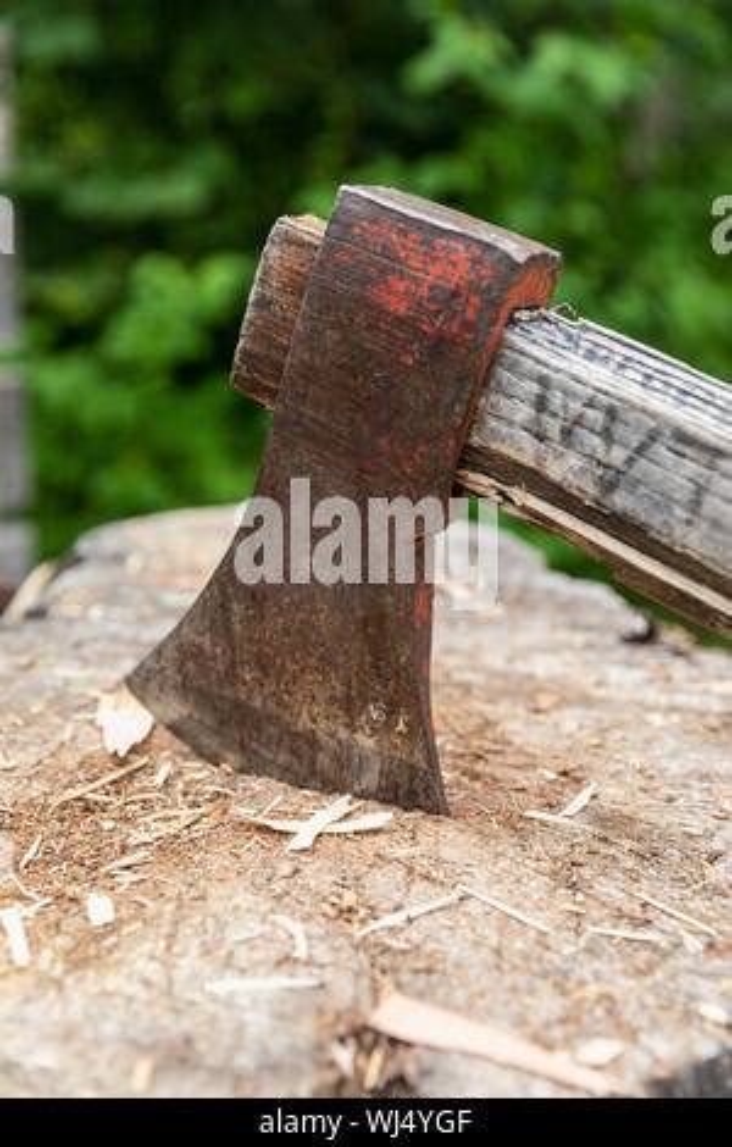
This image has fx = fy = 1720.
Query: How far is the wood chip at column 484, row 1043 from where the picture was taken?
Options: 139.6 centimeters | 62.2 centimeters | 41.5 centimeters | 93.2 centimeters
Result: 41.5 centimeters
